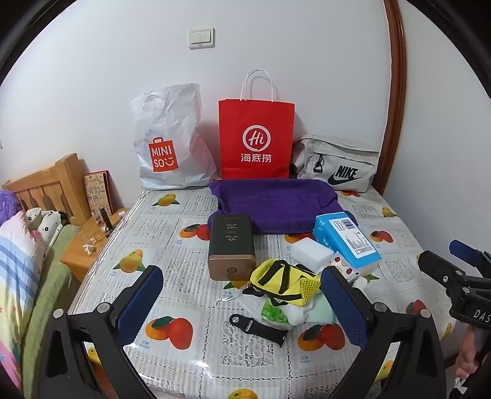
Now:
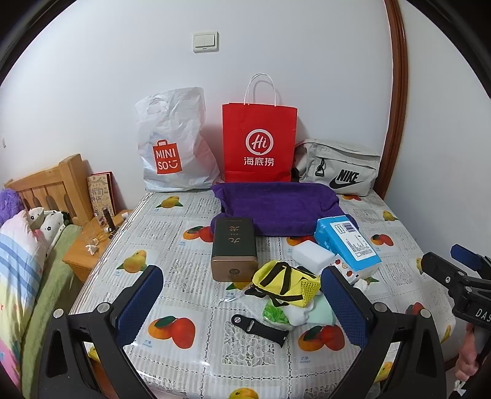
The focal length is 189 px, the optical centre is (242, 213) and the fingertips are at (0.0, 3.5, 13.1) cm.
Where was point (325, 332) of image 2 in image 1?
[325, 331]
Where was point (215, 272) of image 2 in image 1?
[212, 271]
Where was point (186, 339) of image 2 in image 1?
[184, 340]
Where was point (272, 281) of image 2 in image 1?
[270, 280]
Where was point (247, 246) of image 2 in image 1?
[245, 244]
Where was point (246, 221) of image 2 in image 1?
[243, 219]
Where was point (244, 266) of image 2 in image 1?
[242, 265]
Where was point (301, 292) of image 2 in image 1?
[300, 290]
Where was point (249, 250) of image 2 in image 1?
[246, 248]
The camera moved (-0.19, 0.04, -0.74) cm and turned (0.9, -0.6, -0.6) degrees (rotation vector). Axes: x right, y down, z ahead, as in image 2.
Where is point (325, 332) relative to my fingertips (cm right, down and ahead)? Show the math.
Same point in image 1: (325, 331)
Lens distortion: too large to triangulate
Estimated depth ≈ 24.7 cm
Right of the camera ≈ 13.9 cm
Down from the camera ≈ 19.9 cm
From the fingertips = (right, down, depth) − fingertips = (13.9, 19.9, 24.7) − (0.0, 3.5, 13.1) = (13.9, 16.4, 11.6) cm
Between the fingers? no
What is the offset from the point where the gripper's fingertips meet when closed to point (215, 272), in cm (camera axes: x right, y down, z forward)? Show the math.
Same point in image 1: (212, 271)
Lens distortion: small
With the camera's turn undone = (212, 271) rotated by (-0.9, 0.6, 0.6) degrees = (213, 274)
Parallax in x = 213 − 215 = -2 px, too small to triangulate
Estimated depth ≈ 31.9 cm
Right of the camera ≈ -4.7 cm
Down from the camera ≈ 10.4 cm
From the fingertips = (right, down, depth) − fingertips = (-4.7, 10.4, 31.9) − (0.0, 3.5, 13.1) = (-4.7, 6.9, 18.8) cm
Between the fingers? no
